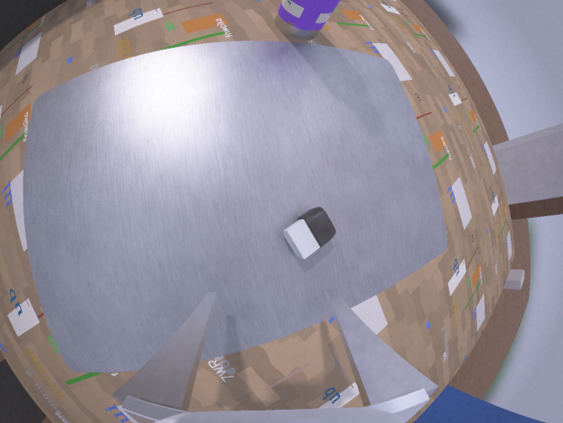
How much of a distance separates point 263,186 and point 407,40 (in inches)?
15.37

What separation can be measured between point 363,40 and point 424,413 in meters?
2.081

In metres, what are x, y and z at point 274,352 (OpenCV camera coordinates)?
(-0.006, 0.112, 0.151)

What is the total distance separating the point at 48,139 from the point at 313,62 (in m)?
0.268

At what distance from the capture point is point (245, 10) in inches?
6.90

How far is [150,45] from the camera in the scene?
0.142m

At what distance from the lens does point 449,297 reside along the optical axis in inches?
8.75

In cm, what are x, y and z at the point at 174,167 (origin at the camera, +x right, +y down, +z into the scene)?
(-7.7, -3.2, 14.3)

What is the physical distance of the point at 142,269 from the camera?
13.0cm

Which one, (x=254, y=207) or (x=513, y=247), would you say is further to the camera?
(x=513, y=247)

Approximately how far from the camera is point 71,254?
0.111m

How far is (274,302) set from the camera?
15.5 centimetres

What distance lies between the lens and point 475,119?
12.28 inches

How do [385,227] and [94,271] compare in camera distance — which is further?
[385,227]

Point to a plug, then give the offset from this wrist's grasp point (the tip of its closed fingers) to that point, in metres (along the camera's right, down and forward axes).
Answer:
[310,232], offset (0.025, -0.032, 0.035)

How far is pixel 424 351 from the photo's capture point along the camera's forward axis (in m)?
0.203

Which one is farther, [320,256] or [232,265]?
[320,256]

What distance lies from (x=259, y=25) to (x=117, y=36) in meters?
0.156
